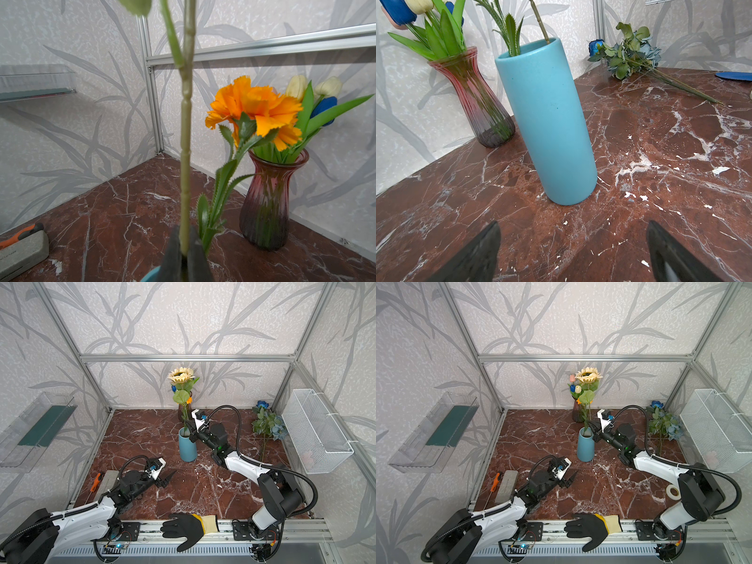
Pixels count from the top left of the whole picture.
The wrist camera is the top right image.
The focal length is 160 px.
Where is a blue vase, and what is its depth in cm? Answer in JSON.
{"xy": [545, 121], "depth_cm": 17.8}
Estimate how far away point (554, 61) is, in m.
0.156
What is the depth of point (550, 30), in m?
0.618
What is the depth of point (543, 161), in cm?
21.4
